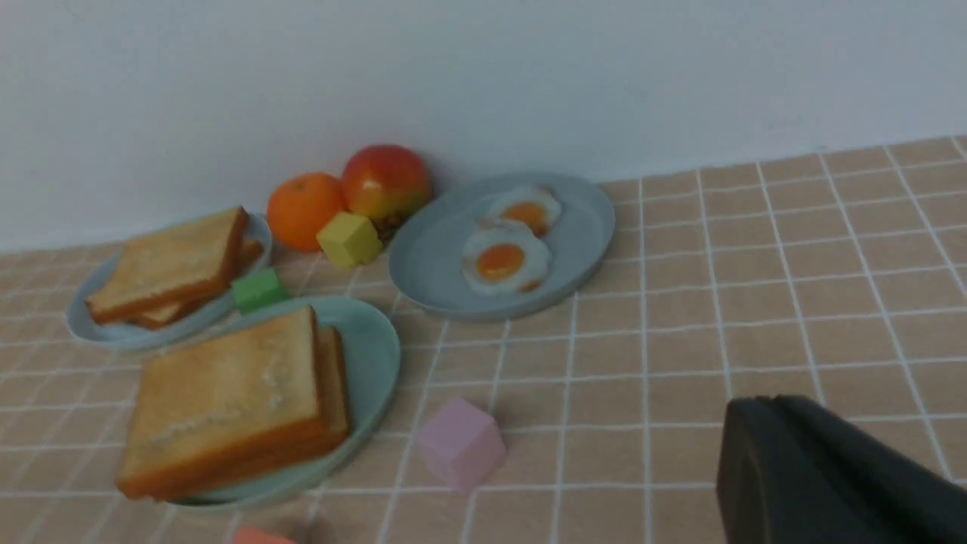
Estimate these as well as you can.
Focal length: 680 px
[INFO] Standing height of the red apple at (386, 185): 7.3 cm
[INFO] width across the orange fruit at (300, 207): 5.8 cm
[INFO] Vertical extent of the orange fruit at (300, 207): 6.1 cm
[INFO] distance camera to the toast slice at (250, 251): 61.2 cm
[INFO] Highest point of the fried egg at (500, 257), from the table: 1.8 cm
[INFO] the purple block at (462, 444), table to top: 3.4 cm
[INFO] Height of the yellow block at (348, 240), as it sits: 3.7 cm
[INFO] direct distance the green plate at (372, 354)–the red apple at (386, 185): 16.1 cm
